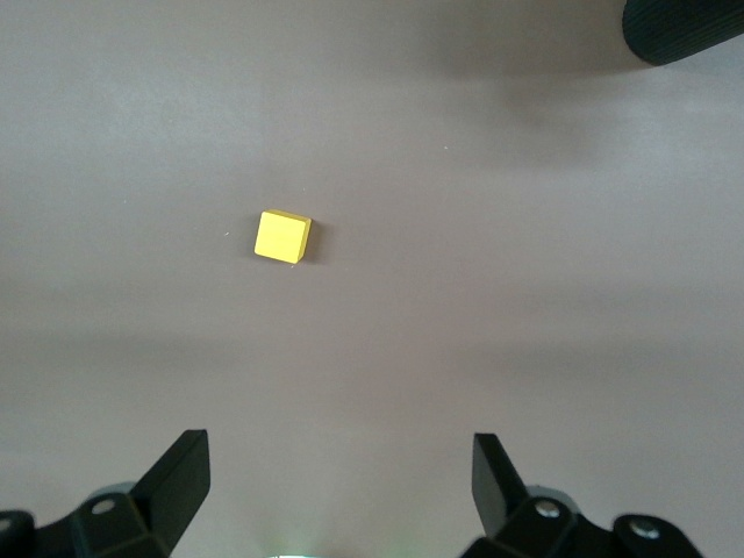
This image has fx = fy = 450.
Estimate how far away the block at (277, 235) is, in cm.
49.5
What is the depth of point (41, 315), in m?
0.587
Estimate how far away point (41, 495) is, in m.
0.647
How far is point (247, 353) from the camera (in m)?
0.589
